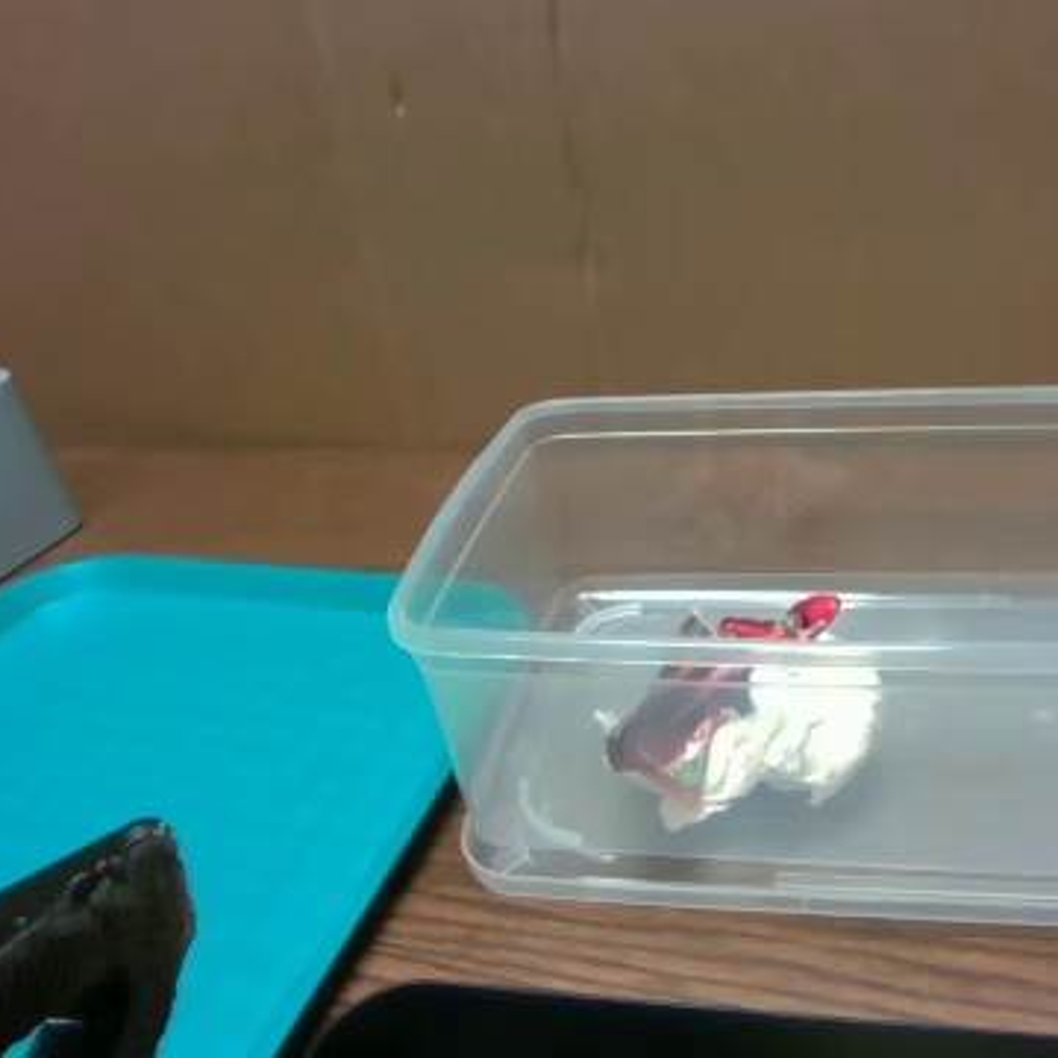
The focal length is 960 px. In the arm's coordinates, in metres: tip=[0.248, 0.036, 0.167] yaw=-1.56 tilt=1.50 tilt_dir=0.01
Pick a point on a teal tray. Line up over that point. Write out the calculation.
Teal tray: at (186, 692)
Where the gripper would land: below the image
Gap right in the image: about -0.223 m
Gap up in the image: about 0.279 m
Image right, in the arm's axes = (cos(yaw), sin(yaw)) = (cos(-1.56), sin(-1.56)) = (0.011, -1.000)
Image up, in the arm's axes = (-sin(yaw), cos(yaw)) = (1.000, 0.011)
Move = gap right * image right + gap up * image up = -0.223 * (0.011, -1.000) + 0.279 * (1.000, 0.011) = (0.277, 0.226) m
Goal = tip + move = (0.248, 0.036) + (0.277, 0.226) = (0.525, 0.262) m
Distance to move = sqrt(0.277^2 + 0.226^2) = 0.357 m
Lined up already (within 0.02 m)? 0.357 >= 0.02, so no
